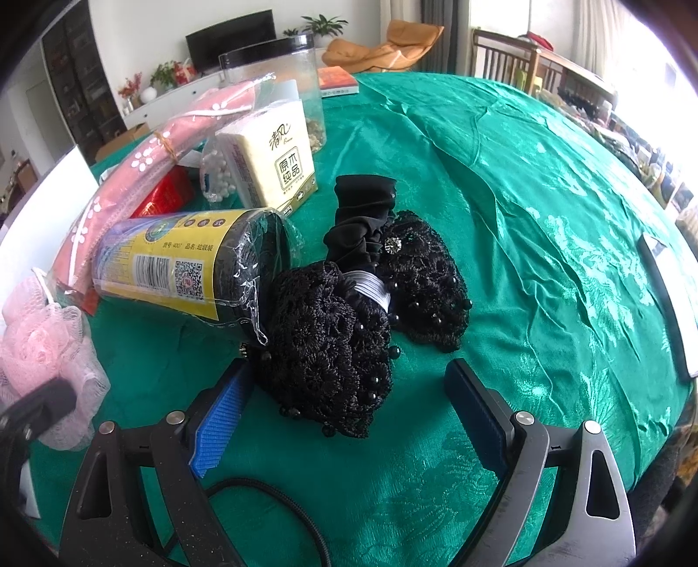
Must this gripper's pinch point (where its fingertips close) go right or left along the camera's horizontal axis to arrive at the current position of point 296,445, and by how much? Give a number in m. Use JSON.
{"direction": "left", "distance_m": 0.022}

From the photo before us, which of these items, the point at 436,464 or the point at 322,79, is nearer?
the point at 436,464

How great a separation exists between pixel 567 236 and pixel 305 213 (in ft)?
0.656

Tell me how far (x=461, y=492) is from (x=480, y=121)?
1.244 feet

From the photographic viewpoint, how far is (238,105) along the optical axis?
126mm

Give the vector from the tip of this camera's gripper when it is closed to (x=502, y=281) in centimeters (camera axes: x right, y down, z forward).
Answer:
(8.7, -4.0, 0.4)

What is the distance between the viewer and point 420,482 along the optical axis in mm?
85

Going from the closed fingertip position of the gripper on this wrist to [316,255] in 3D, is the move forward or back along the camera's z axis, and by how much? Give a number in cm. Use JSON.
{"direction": "forward", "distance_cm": 2.5}

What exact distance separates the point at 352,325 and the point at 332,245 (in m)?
0.038

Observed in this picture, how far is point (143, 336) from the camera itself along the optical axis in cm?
13.1

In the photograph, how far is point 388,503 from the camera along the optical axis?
0.082 metres

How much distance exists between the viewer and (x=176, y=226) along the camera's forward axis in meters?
0.098

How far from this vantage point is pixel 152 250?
93 millimetres

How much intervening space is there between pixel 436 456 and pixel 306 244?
0.134 metres

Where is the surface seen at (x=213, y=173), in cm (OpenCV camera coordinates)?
(-8.8, -7.7, 15.4)

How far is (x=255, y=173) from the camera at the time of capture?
13.2 centimetres

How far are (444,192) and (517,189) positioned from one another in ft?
0.240

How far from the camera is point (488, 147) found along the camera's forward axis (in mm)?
224

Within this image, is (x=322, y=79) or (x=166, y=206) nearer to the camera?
(x=166, y=206)

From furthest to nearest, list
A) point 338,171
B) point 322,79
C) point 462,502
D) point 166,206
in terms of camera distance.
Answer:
1. point 322,79
2. point 338,171
3. point 166,206
4. point 462,502

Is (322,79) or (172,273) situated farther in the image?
(322,79)

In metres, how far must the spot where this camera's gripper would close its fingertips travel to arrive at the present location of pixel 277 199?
0.104

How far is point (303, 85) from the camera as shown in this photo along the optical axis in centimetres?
17.1

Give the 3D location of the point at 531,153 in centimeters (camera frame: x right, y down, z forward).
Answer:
(21.2, -15.5, 22.4)

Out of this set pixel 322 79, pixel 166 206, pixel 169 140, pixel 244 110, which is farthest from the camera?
pixel 322 79

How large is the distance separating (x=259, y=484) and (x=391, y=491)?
0.055 metres

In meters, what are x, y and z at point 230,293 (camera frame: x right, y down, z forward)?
(-0.040, 0.002, 0.088)
